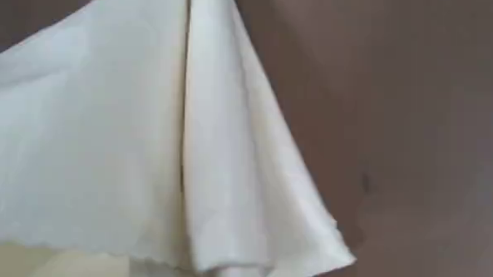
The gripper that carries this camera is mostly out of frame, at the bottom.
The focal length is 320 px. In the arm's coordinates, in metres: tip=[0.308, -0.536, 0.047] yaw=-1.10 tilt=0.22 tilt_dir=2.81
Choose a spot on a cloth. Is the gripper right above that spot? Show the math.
Cloth: pixel (133, 140)
Spot straight below the gripper: (222, 274)
Offset right in the image ≈ -0.035 m
Offset up in the image ≈ 0.066 m
Image right, in the arm's axes = (cos(yaw), sin(yaw)) = (cos(-1.10), sin(-1.10)) = (0.454, -0.891)
Image up, in the arm's axes = (-sin(yaw), cos(yaw)) = (0.891, 0.454)
Move = offset right · image right + offset up · image up = -0.035 · (0.454, -0.891) + 0.066 · (0.891, 0.454) = (0.043, 0.061) m
Goal = tip + move = (0.308, -0.536) + (0.043, 0.061) = (0.351, -0.475) m
Distance to move = √(0.043² + 0.061²) = 0.075 m
Lined up (within 0.02 m)? 0.075 ≥ 0.02, so no
